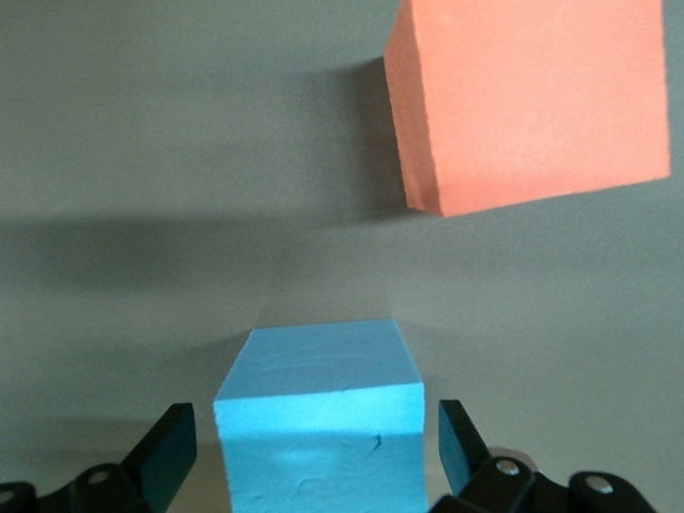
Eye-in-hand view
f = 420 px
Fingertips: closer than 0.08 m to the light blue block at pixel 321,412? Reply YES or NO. YES
